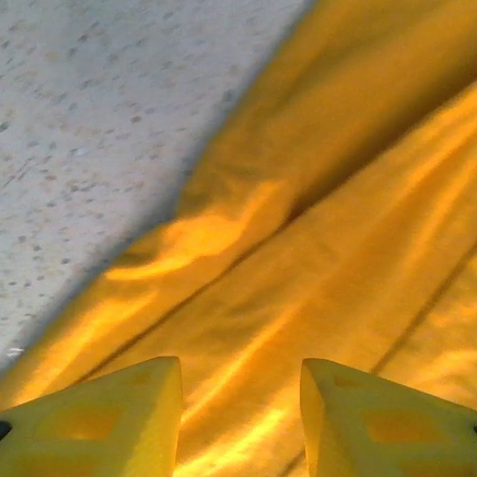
Work out how far the gripper fingertips are from the cloth at (379, 219).
Answer:
126 millimeters
